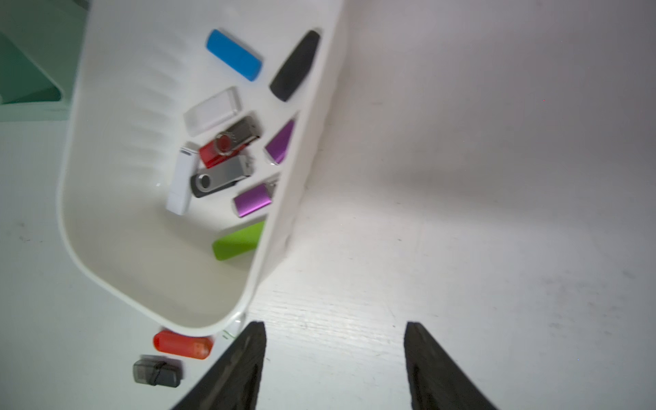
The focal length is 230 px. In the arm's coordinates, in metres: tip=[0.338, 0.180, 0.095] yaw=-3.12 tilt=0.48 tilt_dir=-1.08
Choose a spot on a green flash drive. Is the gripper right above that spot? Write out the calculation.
Green flash drive: at (237, 241)
Going straight down, the gripper lands at: (354, 270)
Gap right in the picture: about -0.098 m
Gap up in the picture: about 0.017 m
Picture right, in the arm's axes = (cos(yaw), sin(yaw)) = (cos(-3.12), sin(-3.12)) = (-1.000, -0.022)
Picture up, in the arm's axes = (-sin(yaw), cos(yaw)) = (0.022, -1.000)
Move = gap right * picture right + gap up * picture up = -0.098 * (-1.000, -0.022) + 0.017 * (0.022, -1.000) = (0.098, -0.015) m
Goal = tip + move = (0.338, 0.180) + (0.098, -0.015) = (0.436, 0.165) m
Distance to move = sqrt(0.098^2 + (-0.015)^2) = 0.099 m
Lined up (within 0.02 m)? 0.099 >= 0.02, so no
